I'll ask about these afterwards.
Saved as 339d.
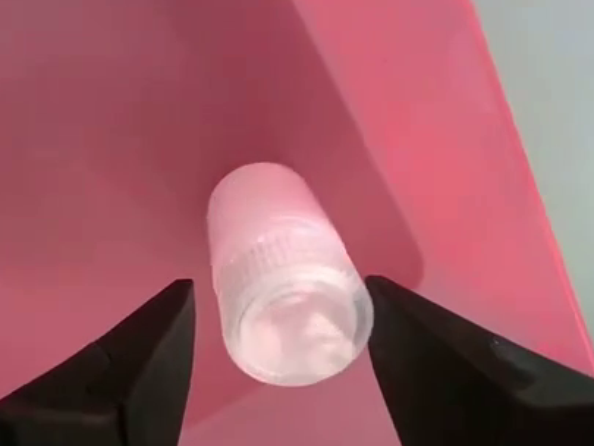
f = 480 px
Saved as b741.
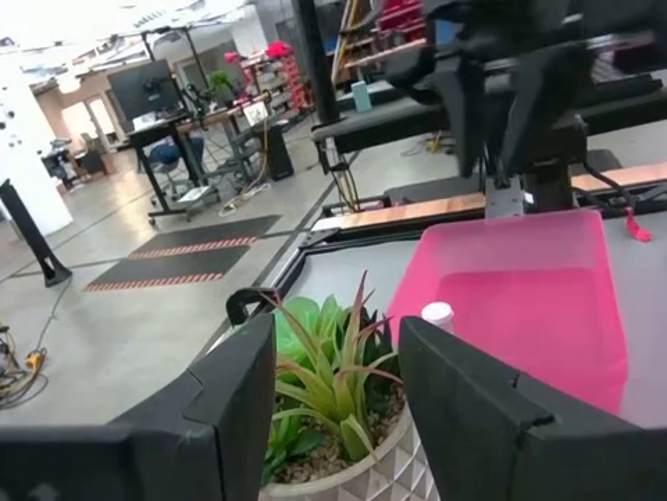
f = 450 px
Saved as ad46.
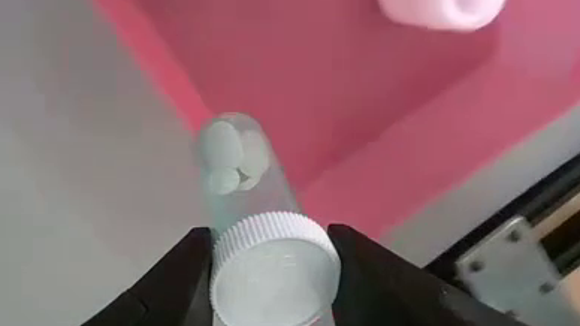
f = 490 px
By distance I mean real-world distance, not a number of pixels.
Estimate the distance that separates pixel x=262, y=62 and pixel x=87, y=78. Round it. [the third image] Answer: approx. 4 inches
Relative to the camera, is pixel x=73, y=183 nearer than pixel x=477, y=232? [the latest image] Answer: yes
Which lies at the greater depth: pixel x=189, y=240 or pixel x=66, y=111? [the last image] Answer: pixel x=66, y=111
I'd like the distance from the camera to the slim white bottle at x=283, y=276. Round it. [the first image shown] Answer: approx. 4 inches
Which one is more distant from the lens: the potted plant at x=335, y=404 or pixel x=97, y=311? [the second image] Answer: pixel x=97, y=311
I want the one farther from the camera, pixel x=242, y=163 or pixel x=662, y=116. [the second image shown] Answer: pixel x=242, y=163
